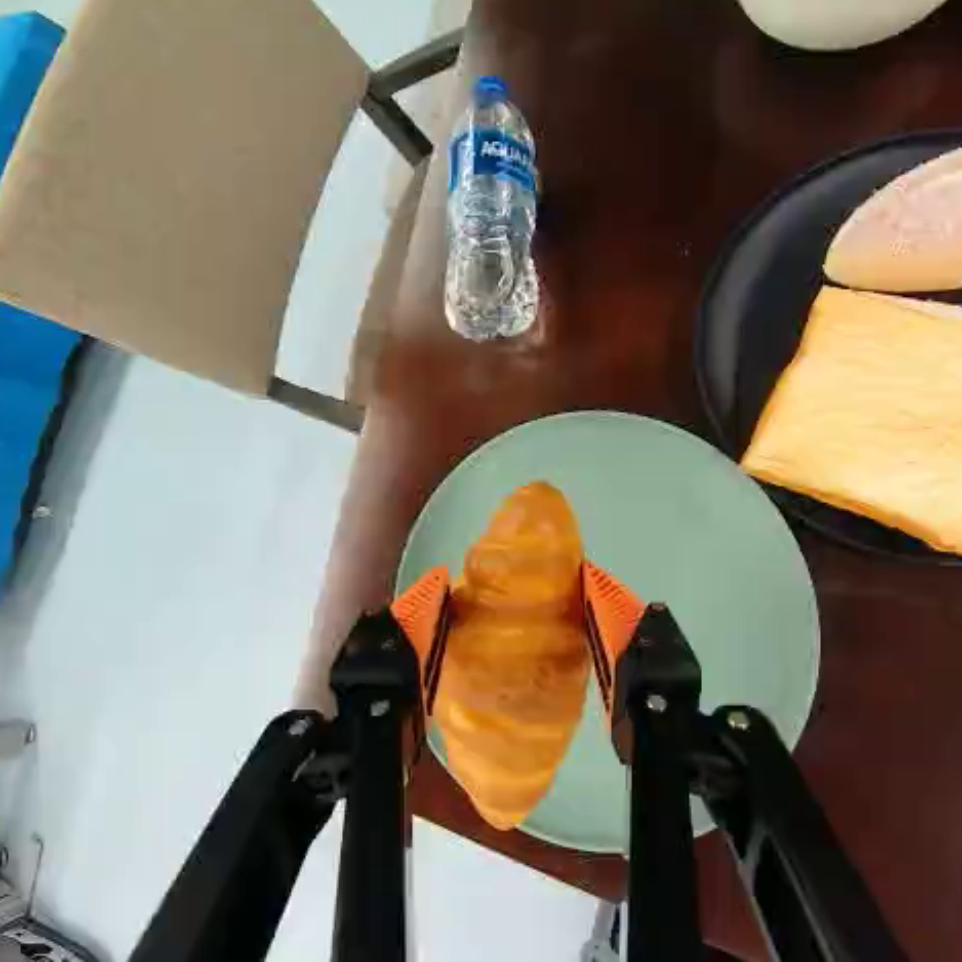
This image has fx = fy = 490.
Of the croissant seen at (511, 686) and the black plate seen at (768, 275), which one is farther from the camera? black plate
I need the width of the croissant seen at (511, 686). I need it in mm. 47
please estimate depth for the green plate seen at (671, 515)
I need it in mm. 299
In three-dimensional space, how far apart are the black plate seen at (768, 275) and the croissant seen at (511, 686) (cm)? 30.0
